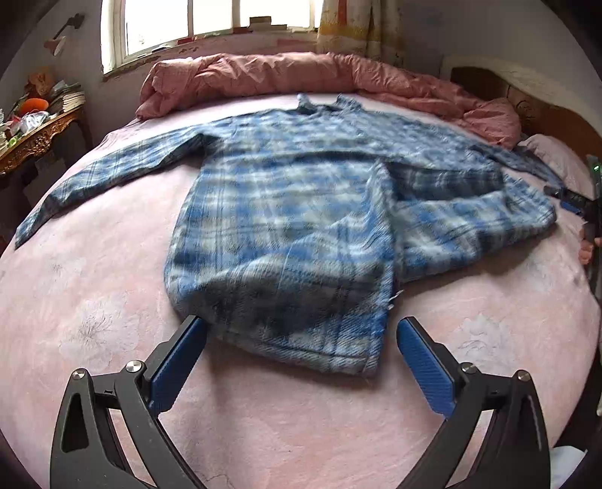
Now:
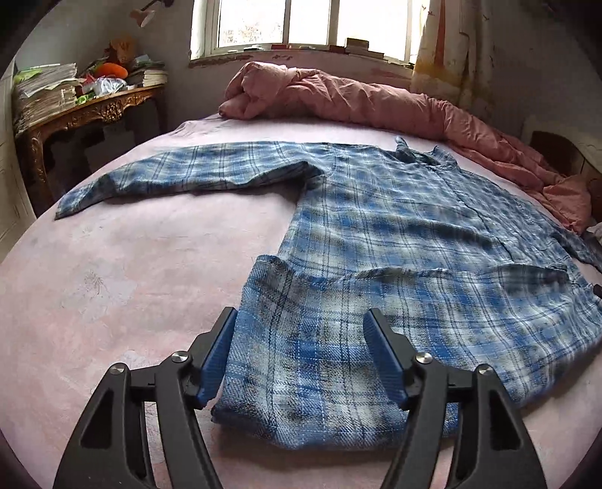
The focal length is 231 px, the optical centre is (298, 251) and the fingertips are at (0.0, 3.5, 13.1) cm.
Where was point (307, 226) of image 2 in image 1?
[207, 178]
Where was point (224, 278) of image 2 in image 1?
[143, 231]
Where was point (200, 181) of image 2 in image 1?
[123, 174]
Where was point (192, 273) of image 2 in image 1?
[122, 235]
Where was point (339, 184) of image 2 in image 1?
[235, 143]
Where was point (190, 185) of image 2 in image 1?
[116, 179]
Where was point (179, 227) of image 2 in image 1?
[111, 210]
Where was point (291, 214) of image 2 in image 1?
[195, 176]
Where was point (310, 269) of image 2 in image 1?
[208, 202]
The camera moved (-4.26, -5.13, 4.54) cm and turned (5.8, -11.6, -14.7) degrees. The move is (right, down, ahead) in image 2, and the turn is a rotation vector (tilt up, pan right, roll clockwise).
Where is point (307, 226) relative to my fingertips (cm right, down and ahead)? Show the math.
Same point in image 1: (207, 178)
Lens distortion: too large to triangulate
Depth ~ 21.0 cm
Right of the camera = (x - centre x) * depth / focal length = (307 - 298) * 21.0 / 231 = 0.8 cm
Down from the camera = (y - centre y) * depth / focal length = (226 - 251) * 21.0 / 231 = -2.3 cm
From the fingertips = (right, down, depth) - fingertips = (0.8, -2.3, 21.0) - (0.0, 3.5, 13.1) = (0.8, -5.8, 7.9) cm
Between the fingers? no
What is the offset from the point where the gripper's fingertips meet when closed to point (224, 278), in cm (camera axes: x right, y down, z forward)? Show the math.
Same point in image 1: (143, 231)
Lens distortion: too large to triangulate
Depth ~ 16.4 cm
Right of the camera ~ -5.5 cm
Down from the camera ~ 2.0 cm
From the fingertips = (right, down, depth) - fingertips = (-5.5, 2.0, 16.4) - (0.0, 3.5, 13.1) = (-5.5, -1.5, 3.3) cm
Between the fingers? no
